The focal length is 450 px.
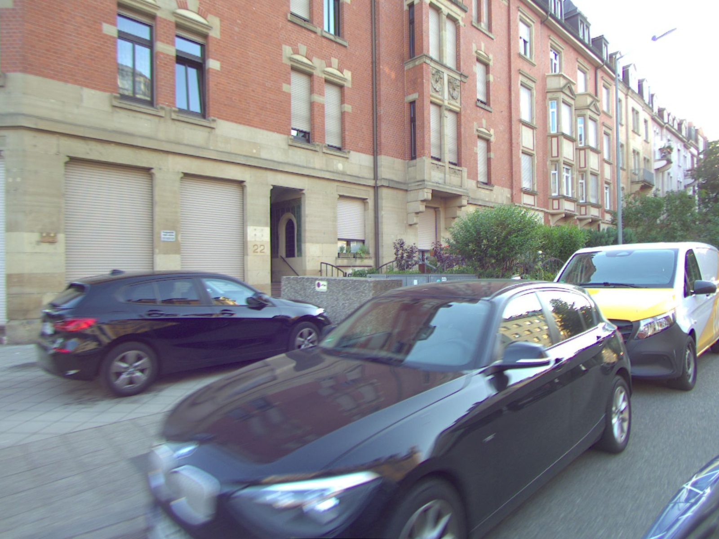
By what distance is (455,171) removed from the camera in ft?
57.4

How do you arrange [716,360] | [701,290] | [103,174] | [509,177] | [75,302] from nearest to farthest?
[75,302] < [701,290] < [716,360] < [103,174] < [509,177]

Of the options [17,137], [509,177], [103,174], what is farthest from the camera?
[509,177]

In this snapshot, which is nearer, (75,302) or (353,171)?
(75,302)

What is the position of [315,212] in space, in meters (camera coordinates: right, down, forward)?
(-1.40, -1.74, 13.98)

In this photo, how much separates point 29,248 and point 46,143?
2.13 meters

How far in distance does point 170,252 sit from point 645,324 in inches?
379

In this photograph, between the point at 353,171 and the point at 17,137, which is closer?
the point at 17,137

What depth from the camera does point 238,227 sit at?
1230 cm

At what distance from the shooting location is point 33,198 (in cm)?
877

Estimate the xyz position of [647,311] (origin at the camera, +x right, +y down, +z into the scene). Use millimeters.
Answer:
(3417, 470, 5465)

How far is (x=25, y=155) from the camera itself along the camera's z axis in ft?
28.5

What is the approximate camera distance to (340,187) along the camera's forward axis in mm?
14755

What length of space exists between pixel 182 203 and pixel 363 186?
6431 millimetres

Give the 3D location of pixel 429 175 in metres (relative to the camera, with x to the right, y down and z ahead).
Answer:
(2.53, -3.27, 16.22)

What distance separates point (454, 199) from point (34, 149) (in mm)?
13987

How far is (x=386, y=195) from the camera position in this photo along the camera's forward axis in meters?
15.9

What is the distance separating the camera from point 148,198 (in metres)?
10.6

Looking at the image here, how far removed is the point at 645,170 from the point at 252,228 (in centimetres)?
3925

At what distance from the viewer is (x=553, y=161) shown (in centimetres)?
2671

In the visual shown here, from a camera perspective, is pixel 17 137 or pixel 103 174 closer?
pixel 17 137

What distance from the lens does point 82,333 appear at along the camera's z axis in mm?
4888

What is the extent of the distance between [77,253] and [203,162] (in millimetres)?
3652
